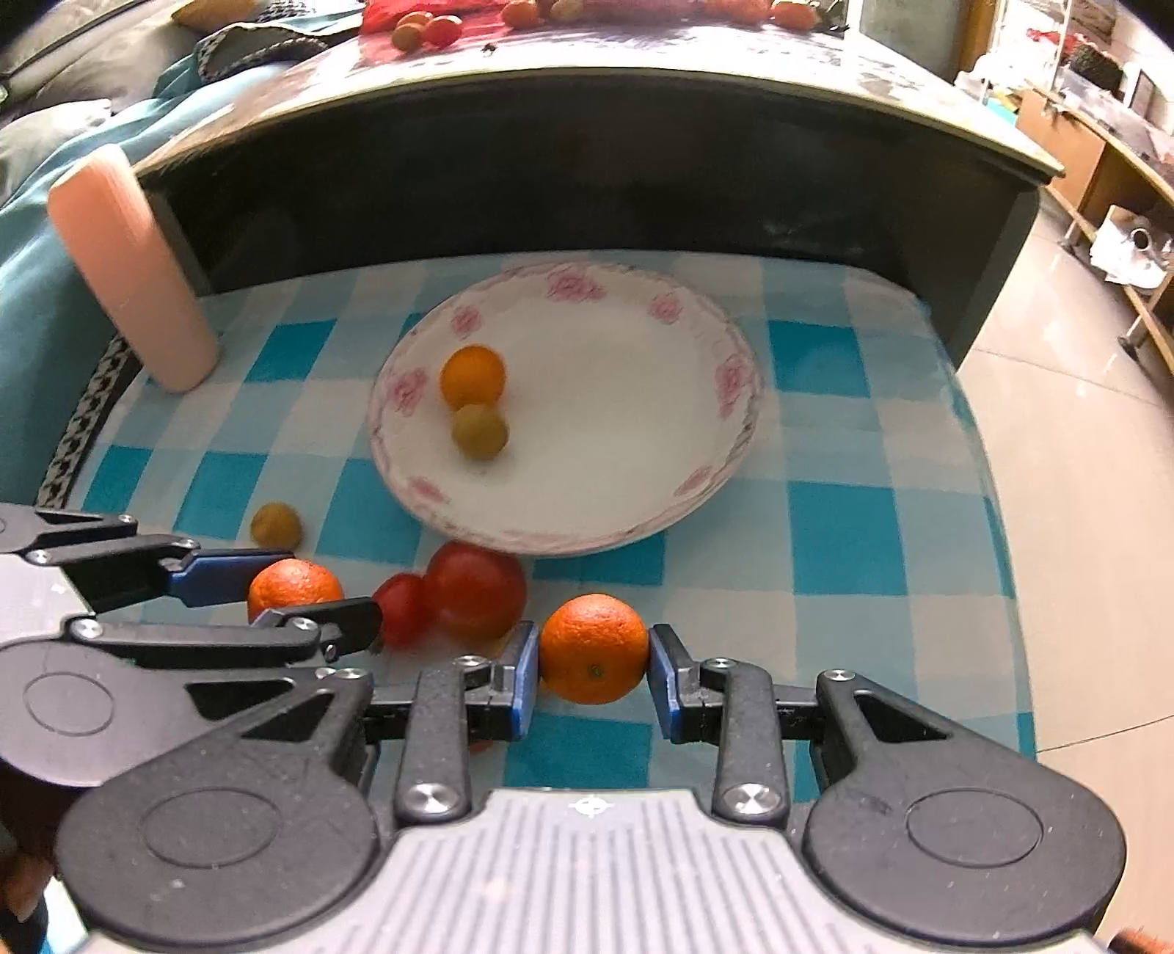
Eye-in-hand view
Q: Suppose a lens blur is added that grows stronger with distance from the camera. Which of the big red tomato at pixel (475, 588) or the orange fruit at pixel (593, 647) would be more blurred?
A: The big red tomato
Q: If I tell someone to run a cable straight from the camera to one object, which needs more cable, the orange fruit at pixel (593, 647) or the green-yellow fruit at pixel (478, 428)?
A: The green-yellow fruit
